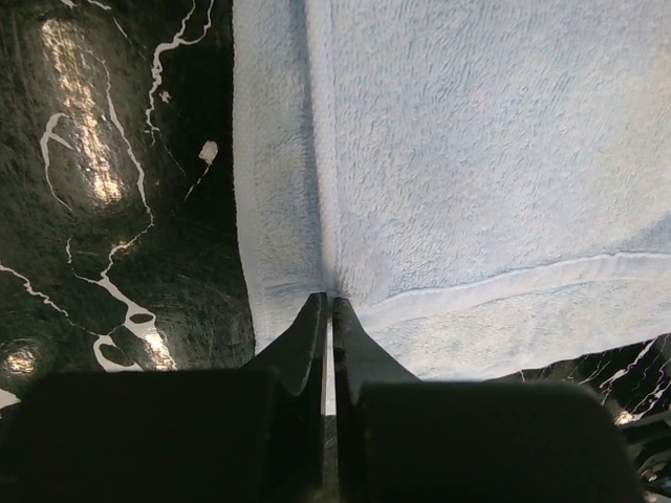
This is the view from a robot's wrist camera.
Question: How far into the scene is the cloth @ (461, 157), counting from the camera? Measure in mm.
Answer: Around 144 mm.

Question: How much further from the lens than the surface at (591, 109) is the surface at (613, 182)? Measure in mm.
Answer: Around 22 mm.

Question: What's the length of the vector from the cloth @ (461, 157) to the surface at (613, 182)? Measure in mm.
Answer: Around 77 mm.

Question: How far away does the surface at (20, 53) sit from the point where this was shot? Measure in mm.
Answer: Around 95 mm.

Question: Report the depth value at the surface at (486, 303). Measure in mm.
Answer: Around 190 mm.

Question: Tell me the distance from the viewpoint to the surface at (48, 114). Measure in mm.
Answer: Around 103 mm.

